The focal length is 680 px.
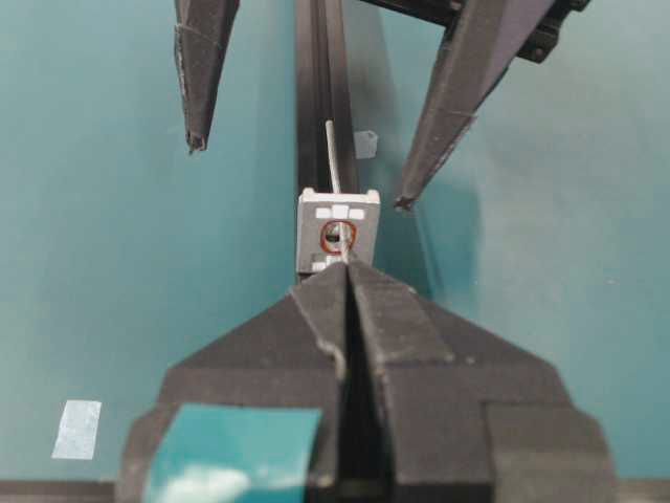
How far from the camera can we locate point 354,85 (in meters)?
0.31

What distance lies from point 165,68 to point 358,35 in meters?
0.10

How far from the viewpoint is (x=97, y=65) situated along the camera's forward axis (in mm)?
302

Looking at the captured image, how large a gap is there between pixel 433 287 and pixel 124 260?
105mm

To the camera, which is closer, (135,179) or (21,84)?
(135,179)

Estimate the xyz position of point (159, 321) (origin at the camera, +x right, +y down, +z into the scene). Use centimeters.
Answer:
(-5.4, 1.9, 21.3)

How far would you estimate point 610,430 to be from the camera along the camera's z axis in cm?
20.0

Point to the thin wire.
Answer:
(331,157)

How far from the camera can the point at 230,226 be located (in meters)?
0.24

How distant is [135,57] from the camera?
0.31 m

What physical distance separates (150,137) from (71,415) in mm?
124

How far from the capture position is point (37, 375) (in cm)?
19.7

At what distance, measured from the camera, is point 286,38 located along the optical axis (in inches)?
12.95

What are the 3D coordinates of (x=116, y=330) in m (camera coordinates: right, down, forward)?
(-0.066, 0.021, 0.209)

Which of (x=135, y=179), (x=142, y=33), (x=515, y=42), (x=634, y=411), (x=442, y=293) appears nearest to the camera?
(x=515, y=42)

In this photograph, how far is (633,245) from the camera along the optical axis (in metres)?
0.25

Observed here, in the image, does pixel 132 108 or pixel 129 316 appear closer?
pixel 129 316

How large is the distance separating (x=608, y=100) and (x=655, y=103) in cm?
2.3
